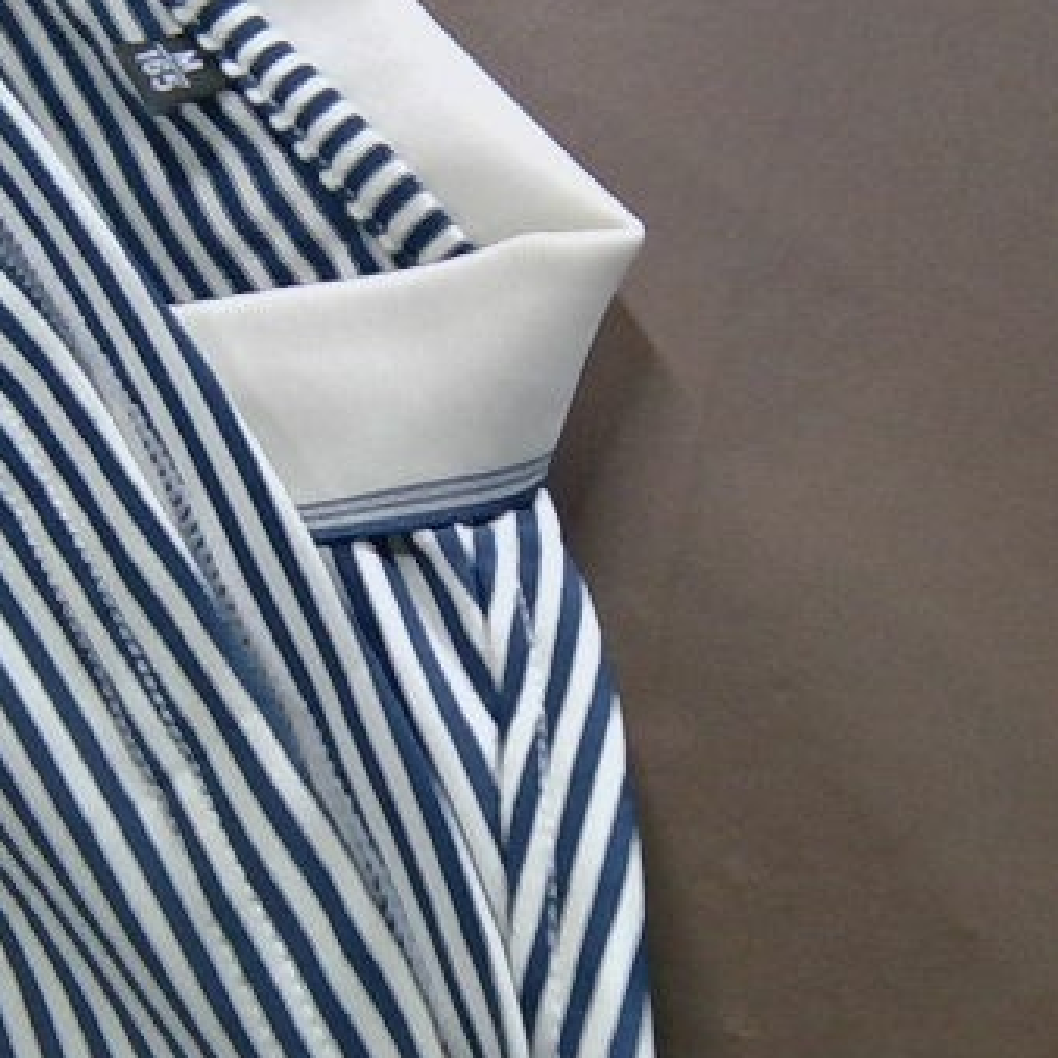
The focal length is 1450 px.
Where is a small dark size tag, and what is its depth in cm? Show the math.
Position in the image: (173, 70)
Endpoints: (131, 81), (208, 55)
Span in pixels = sqrt((208 - 131)**2 + (81 - 55)**2) = 81 px
Real span ~ 1.3 cm
Depth = focal length * real span / span in pixels = 1450 * 1.3 / 81 = 23.3 cm
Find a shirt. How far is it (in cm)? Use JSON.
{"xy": [48, 884], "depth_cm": 20.4}
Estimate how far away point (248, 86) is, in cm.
22.8
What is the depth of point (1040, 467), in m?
0.21
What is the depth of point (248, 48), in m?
0.23
